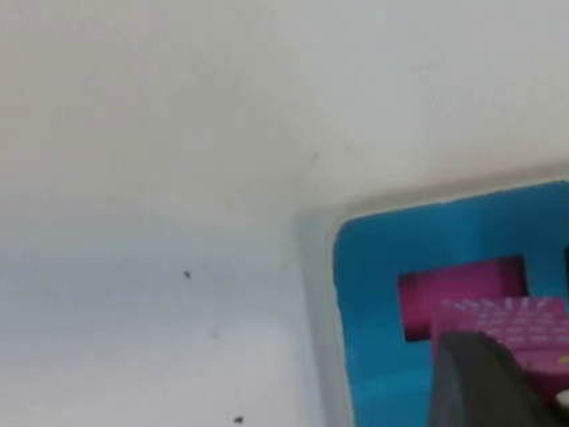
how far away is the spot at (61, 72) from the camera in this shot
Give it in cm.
About 15.0 cm.

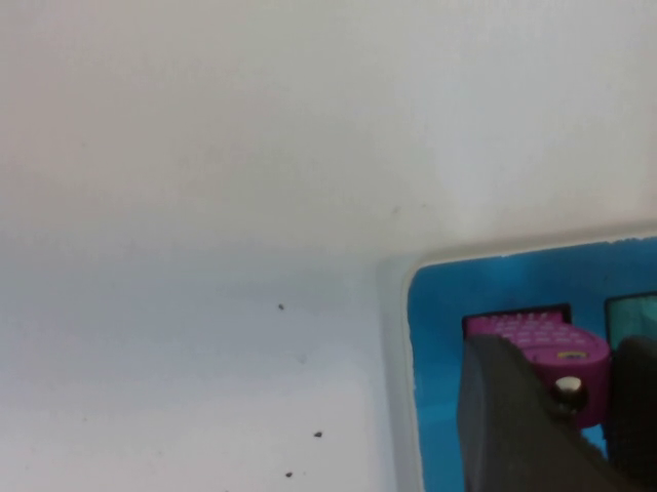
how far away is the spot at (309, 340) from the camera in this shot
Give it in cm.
About 13.9 cm.

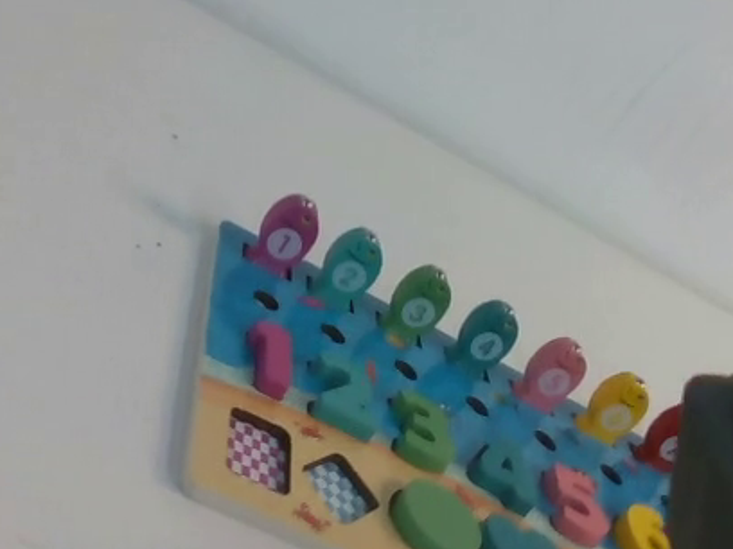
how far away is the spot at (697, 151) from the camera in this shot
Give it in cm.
About 85.3 cm.

